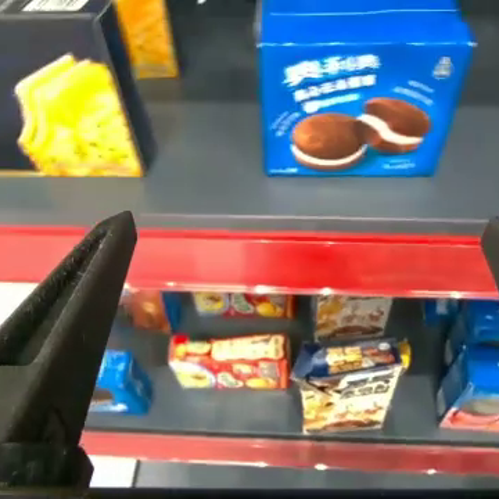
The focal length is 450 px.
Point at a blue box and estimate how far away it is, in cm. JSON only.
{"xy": [363, 60], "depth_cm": 23.4}
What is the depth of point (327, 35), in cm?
23.3
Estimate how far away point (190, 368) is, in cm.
57.1
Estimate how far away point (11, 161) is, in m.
0.287
